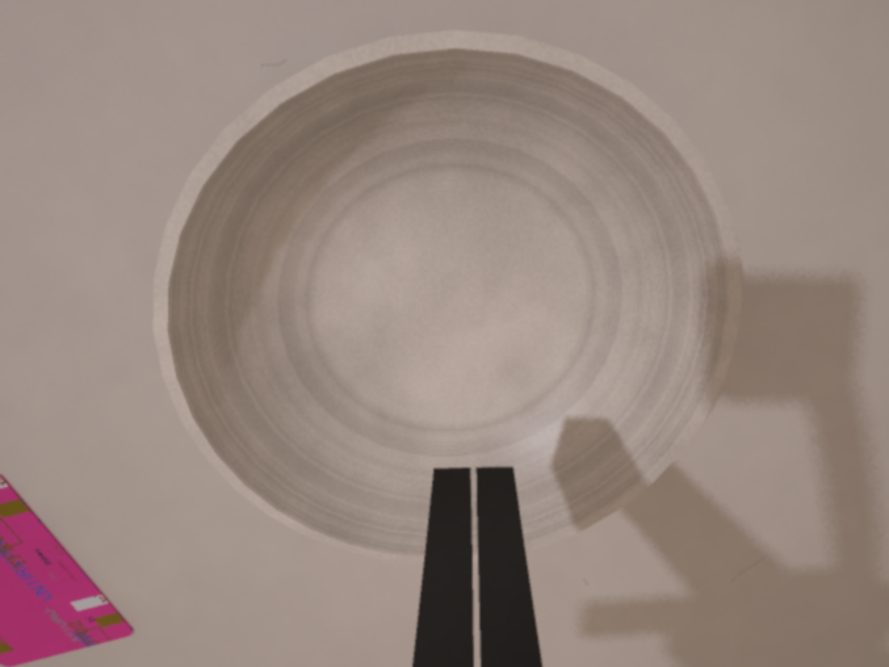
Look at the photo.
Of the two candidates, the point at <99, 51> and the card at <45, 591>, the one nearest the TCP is the point at <99, 51>.
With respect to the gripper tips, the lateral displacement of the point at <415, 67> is 1.1cm to the left.
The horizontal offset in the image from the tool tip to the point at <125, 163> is 8.8cm to the left.
